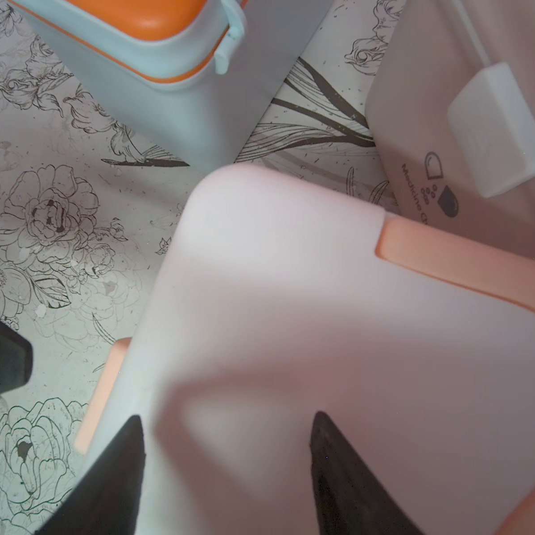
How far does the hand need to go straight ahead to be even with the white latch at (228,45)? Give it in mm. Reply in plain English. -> The forward distance from the fingertips along the gripper's axis to the white latch at (228,45) is 117 mm.
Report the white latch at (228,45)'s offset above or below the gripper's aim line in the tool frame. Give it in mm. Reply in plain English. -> The TCP, moving up or down in gripper coordinates to center on the white latch at (228,45), needs to go 111 mm up.
